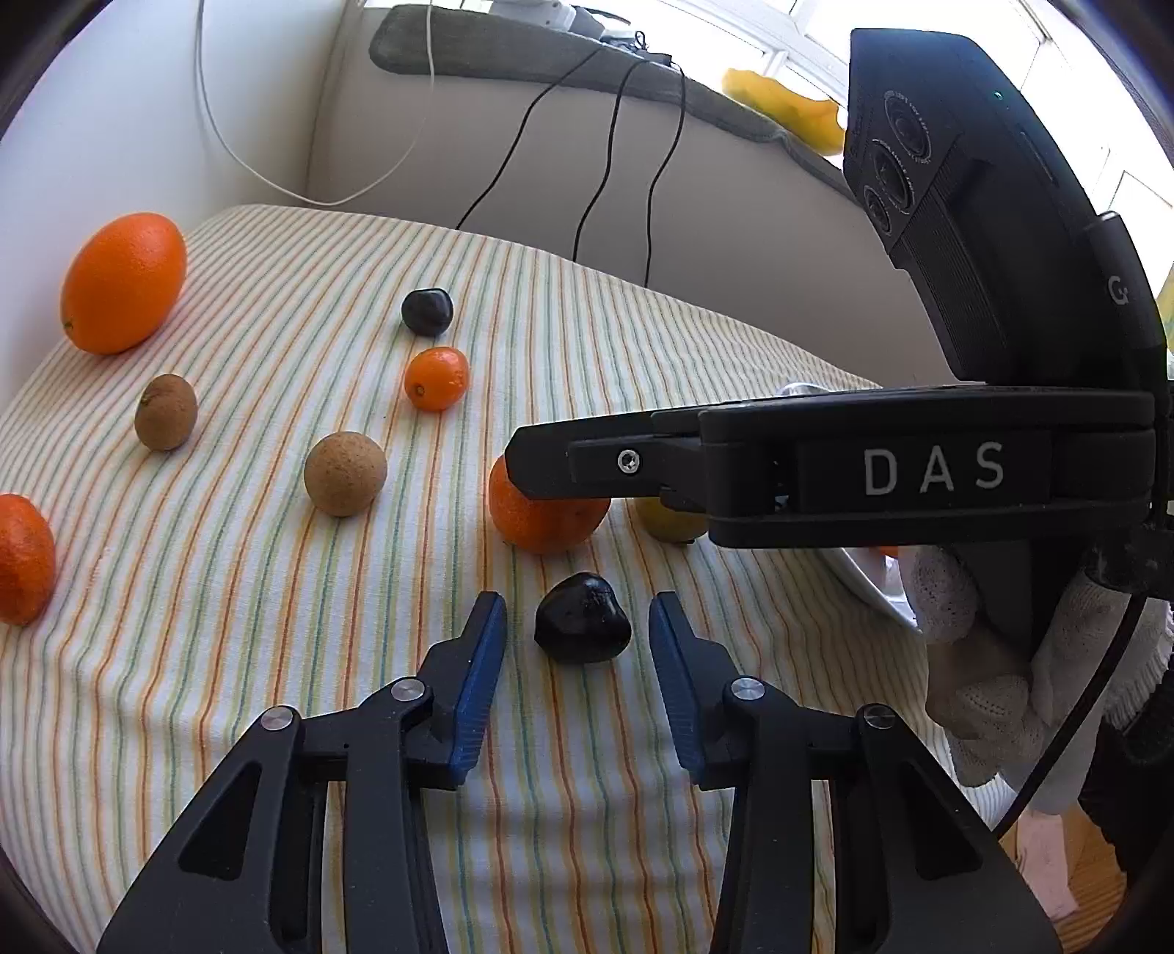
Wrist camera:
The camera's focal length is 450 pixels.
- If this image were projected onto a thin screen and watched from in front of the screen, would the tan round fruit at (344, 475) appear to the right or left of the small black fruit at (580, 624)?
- Left.
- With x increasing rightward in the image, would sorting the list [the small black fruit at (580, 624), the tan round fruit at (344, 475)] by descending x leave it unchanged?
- Yes.
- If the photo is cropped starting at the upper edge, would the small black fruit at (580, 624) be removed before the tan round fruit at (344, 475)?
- No.
